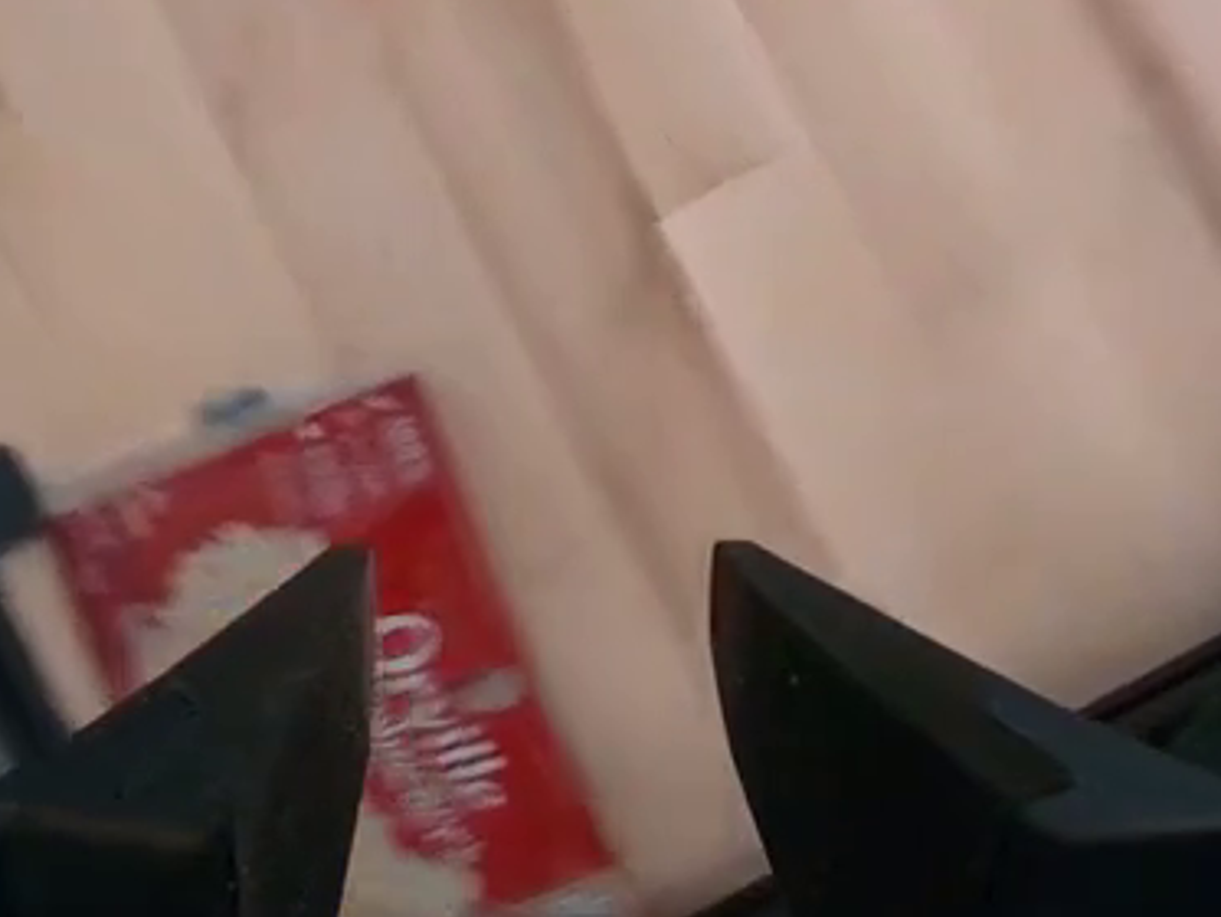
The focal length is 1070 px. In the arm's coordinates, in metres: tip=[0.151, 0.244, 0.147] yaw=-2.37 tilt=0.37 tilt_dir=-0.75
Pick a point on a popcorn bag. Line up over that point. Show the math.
Popcorn bag: at (188, 535)
Spot straight below the gripper: (509, 482)
Offset right in the image ≈ -0.081 m
Offset up in the image ≈ -0.013 m
Image right, in the arm's axes = (cos(yaw), sin(yaw)) = (cos(-2.37), sin(-2.37)) = (-0.717, -0.697)
Image up, in the arm's axes = (-sin(yaw), cos(yaw)) = (0.697, -0.717)
Move = offset right × image right + offset up × image up = -0.081 × (-0.717, -0.697) + (-0.013) × (0.697, -0.717) = (0.049, 0.066) m
Target = tip + move = (0.151, 0.244) + (0.049, 0.066) = (0.200, 0.310) m
Distance to move = √(0.049² + 0.066²) = 0.082 m
Lined up to begin with (within 0.02 m)? 0.082 ≥ 0.02, so no
